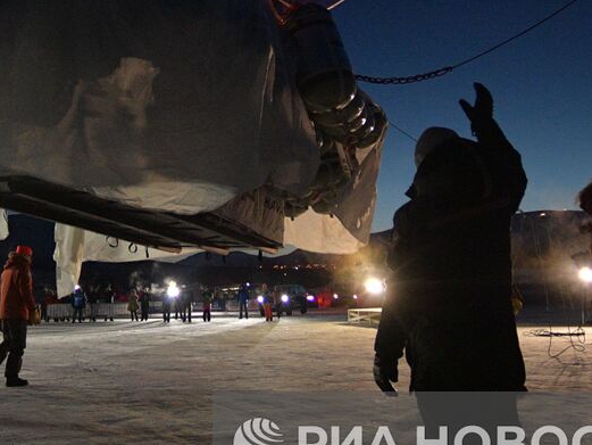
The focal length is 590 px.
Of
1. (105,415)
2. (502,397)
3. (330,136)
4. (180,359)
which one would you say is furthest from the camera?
(180,359)

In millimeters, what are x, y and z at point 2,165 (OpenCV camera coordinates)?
(-1347, -256, 2556)

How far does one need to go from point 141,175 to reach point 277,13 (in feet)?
8.79

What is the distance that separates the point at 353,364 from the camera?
30.3 feet

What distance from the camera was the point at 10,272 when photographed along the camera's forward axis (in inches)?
279

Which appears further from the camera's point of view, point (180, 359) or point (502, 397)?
point (180, 359)

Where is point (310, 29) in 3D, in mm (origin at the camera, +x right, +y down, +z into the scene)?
(86, -1324, 3936)

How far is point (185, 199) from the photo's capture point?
9.79 ft

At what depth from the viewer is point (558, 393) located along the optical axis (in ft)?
21.8

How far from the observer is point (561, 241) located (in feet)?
153

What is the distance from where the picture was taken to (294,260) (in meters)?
81.1

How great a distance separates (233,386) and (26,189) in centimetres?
433

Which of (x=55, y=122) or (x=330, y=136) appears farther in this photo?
(x=330, y=136)

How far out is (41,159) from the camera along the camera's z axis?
2603 millimetres

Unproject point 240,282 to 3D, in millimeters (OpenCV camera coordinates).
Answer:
(-6255, 5786, 63471)

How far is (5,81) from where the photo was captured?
8.27 feet

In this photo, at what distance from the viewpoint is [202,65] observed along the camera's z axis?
9.09 feet

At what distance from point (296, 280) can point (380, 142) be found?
56.1 metres

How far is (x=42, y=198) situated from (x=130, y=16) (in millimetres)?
1327

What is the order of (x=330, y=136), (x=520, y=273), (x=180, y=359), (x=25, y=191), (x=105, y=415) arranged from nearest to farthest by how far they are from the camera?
(x=25, y=191), (x=330, y=136), (x=105, y=415), (x=180, y=359), (x=520, y=273)

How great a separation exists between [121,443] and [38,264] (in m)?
48.4

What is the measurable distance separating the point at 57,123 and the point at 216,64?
812 millimetres
